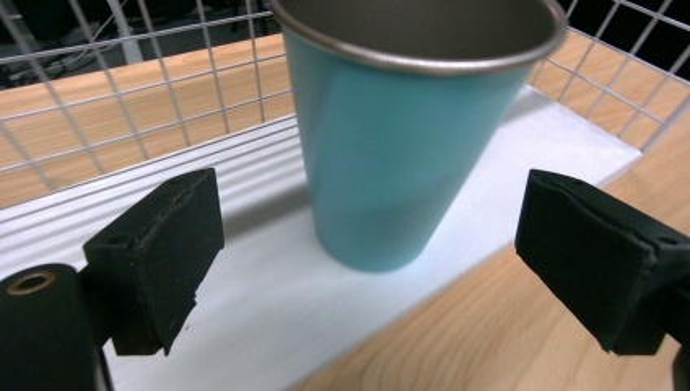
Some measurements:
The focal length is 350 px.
Work out how far the cup at (399, 155) is from the camera's viewpoint. (Unit: millimetres)
105 mm
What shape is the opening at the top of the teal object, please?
It is round.
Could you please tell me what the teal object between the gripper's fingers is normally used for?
It is a cup, normally used for holding drinks.
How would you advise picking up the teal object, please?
Please grip its sides gently and keep it upright.
